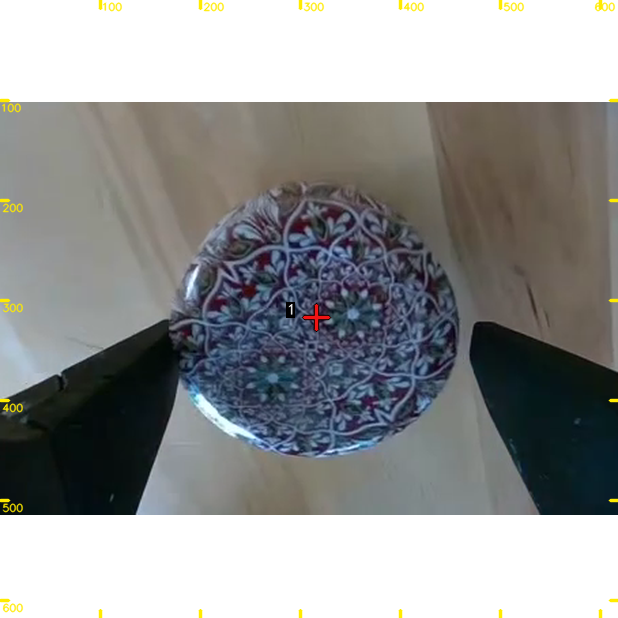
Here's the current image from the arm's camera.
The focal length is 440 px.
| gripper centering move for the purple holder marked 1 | Left: 0.005 m, up: 0.016 m |
